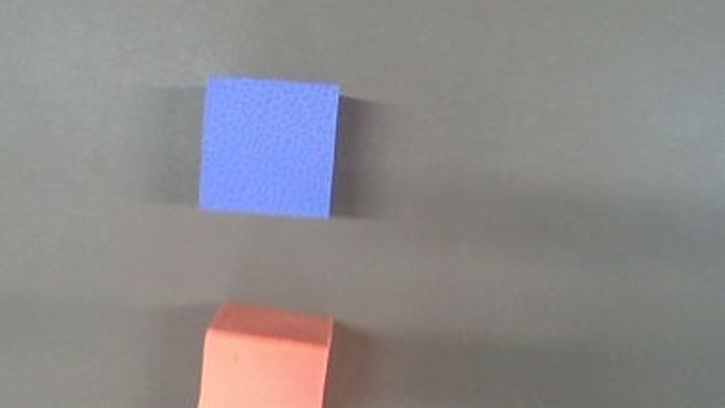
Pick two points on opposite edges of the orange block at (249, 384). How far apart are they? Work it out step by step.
Real size: about 5.7 cm
Endpoints: (202, 378), (323, 395)
Size in the image = sqrt((323 - 202)^2 + (395 - 378)^2) = 122 px
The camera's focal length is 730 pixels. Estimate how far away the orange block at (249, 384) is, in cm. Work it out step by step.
Distance from the camera = focal length * real size / size in the image = 730 * 5.7 / 122 = 34.1 cm
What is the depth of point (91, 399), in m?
0.410
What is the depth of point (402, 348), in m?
0.401
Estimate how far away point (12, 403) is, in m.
0.411
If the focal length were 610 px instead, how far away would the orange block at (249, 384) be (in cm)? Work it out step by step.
Distance from the camera = focal length * real size / size in the image = 610 * 5.7 / 122 = 28.5 cm
